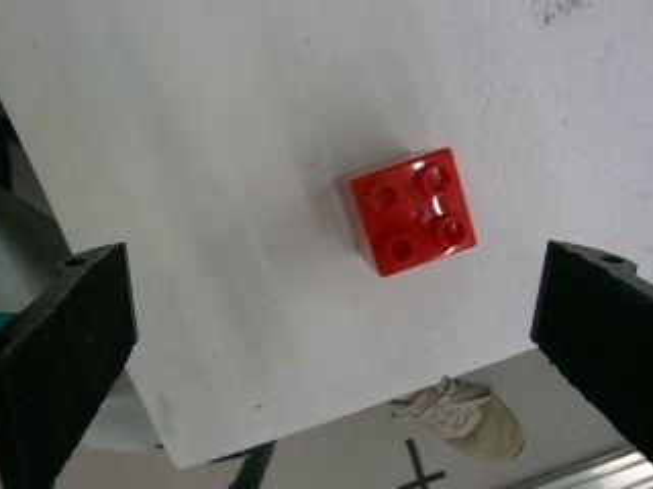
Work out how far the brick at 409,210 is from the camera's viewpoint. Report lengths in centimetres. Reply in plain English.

The camera sees the brick at 409,210 at a depth of 13.7 centimetres.

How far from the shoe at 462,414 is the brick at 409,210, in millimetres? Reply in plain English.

As the crow flies, the brick at 409,210 to the shoe at 462,414 is 591 millimetres.

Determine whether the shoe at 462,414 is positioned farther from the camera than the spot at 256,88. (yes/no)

Yes.

